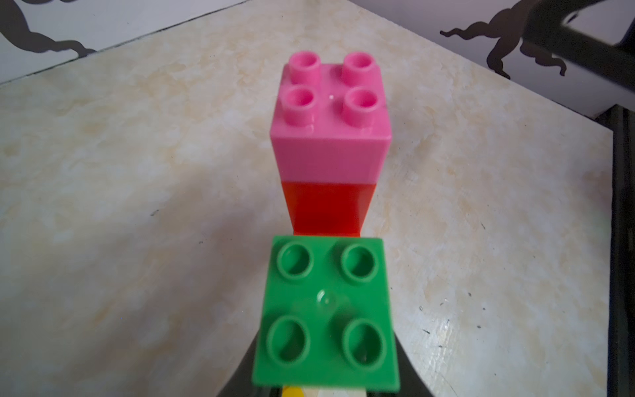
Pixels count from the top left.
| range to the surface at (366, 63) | 6.7cm. |
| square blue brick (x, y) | No square blue brick visible. |
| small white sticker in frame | False. |
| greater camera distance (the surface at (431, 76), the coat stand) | Not in the image. |
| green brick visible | True. |
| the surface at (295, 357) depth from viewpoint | 5.2cm. |
